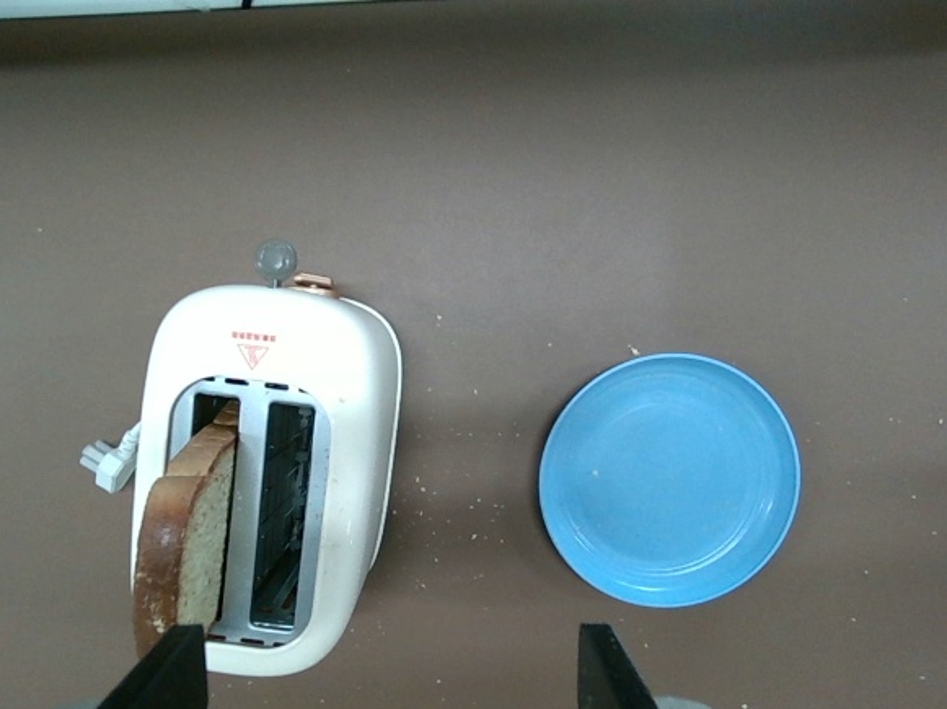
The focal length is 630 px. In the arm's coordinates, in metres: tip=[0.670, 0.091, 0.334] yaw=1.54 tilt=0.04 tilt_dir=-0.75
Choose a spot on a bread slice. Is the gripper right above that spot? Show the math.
Bread slice: pixel (180, 553)
Going straight down, the gripper lands at: (434, 424)
Error right in the picture ≈ -0.104 m
Error up in the picture ≈ -0.016 m
Picture right, in the arm's axes = (cos(yaw), sin(yaw)) = (cos(1.54), sin(1.54)) = (0.031, 1.000)
Picture up, in the arm's axes = (-sin(yaw), cos(yaw)) = (-1.000, 0.031)
Move = error right · picture right + error up · picture up = -0.104 · (0.031, 1.000) + (-0.016) · (-1.000, 0.031) = (0.013, -0.104) m
Goal = tip + move = (0.670, 0.091) + (0.013, -0.104) = (0.683, -0.013) m
Length of the move = √(0.013² + (-0.104)²) = 0.105 m
Lined up (within 0.02 m)? 0.105 ≥ 0.02, so no
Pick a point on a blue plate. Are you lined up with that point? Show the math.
Blue plate: pixel (673, 471)
Going straight down, the gripper lands at: (434, 424)
Error right in the picture ≈ 0.188 m
Error up in the picture ≈ -0.040 m
Picture right, in the arm's axes = (cos(yaw), sin(yaw)) = (cos(1.54), sin(1.54)) = (0.031, 1.000)
Picture up, in the arm's axes = (-sin(yaw), cos(yaw)) = (-1.000, 0.031)
Move = error right · picture right + error up · picture up = 0.188 · (0.031, 1.000) + (-0.040) · (-1.000, 0.031) = (0.046, 0.187) m
Goal = tip + move = (0.670, 0.091) + (0.046, 0.187) = (0.716, 0.278) m
Length of the move = √(0.046² + 0.187²) = 0.193 m
Lined up (within 0.02 m)? 0.193 ≥ 0.02, so no
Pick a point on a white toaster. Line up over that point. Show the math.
White toaster: pixel (307, 359)
Going straight down, the gripper lands at: (434, 424)
Error right in the picture ≈ -0.061 m
Error up in the picture ≈ 0.063 m
Picture right, in the arm's axes = (cos(yaw), sin(yaw)) = (cos(1.54), sin(1.54)) = (0.031, 1.000)
Picture up, in the arm's axes = (-sin(yaw), cos(yaw)) = (-1.000, 0.031)
Move = error right · picture right + error up · picture up = -0.061 · (0.031, 1.000) + 0.063 · (-1.000, 0.031) = (-0.065, -0.059) m
Goal = tip + move = (0.670, 0.091) + (-0.065, -0.059) = (0.605, 0.032) m
Length of the move = √((-0.065)² + (-0.059)²) = 0.088 m
Lined up before the move (within 0.02 m)? 0.088 ≥ 0.02, so no
